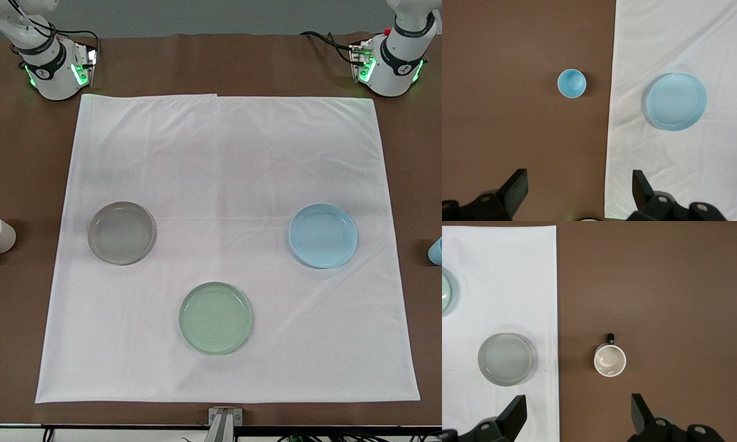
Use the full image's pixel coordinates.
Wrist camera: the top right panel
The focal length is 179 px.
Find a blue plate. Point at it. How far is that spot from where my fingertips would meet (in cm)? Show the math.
Where the fingertips would meet: at (579, 179), depth ~ 16.4 cm
Blue plate: at (676, 101), depth ~ 55.9 cm
Forward = object depth - fingertip depth = 55.9 - 16.4 = 39.5 cm
Right of the fingertips ~ 27.9 cm
Down from the fingertips ~ -9.7 cm
Straight-line distance = sqrt(forward**2 + right**2 + down**2) = sqrt(39.5**2 + 27.9**2 + (-9.7)**2) = 49.3 cm
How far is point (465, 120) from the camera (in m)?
0.593
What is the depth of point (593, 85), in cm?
55.8
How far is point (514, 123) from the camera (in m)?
0.592
